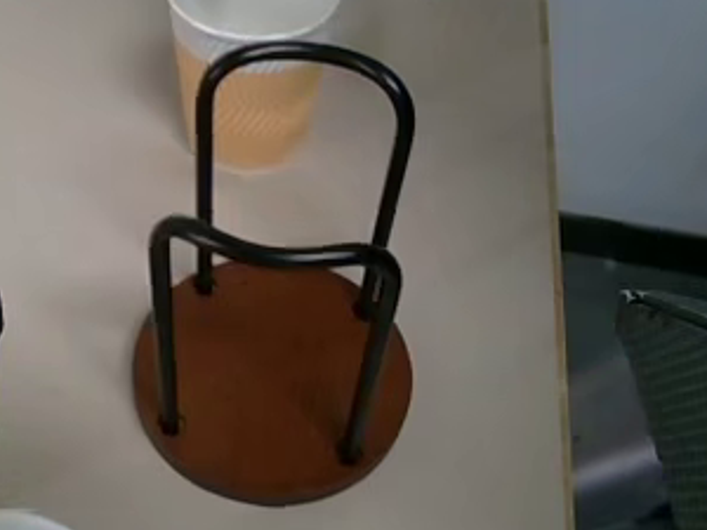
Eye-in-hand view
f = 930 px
**What's the camera depth reading for the holder near (274, 366) in m?**
0.349 m

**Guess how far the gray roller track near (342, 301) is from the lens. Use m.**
not visible

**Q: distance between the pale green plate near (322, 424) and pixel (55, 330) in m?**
not in frame

**Out of pixel (342, 213) and pixel (503, 427), which is closer in?**
pixel (503, 427)

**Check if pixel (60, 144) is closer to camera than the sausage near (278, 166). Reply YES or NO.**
not visible

